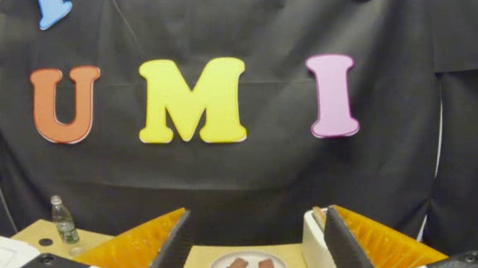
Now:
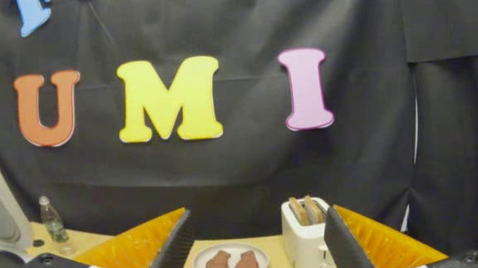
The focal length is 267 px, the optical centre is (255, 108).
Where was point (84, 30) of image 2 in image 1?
[106, 25]
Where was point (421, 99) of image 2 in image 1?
[446, 110]
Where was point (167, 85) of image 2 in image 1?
[191, 86]
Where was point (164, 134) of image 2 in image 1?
[185, 135]
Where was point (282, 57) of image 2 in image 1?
[310, 62]
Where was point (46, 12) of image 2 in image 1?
[66, 6]
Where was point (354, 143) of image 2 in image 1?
[378, 153]
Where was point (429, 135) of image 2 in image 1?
[452, 147]
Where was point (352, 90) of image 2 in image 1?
[379, 98]
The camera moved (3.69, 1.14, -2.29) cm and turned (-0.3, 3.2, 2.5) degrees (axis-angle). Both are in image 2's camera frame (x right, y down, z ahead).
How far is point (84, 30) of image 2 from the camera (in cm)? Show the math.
In image 1: (106, 25)
Lens distortion: too large to triangulate
Estimated depth ≈ 81.6 cm
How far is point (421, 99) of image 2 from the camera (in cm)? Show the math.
In image 1: (446, 110)
Lens distortion: too large to triangulate
Estimated depth ≈ 90.2 cm
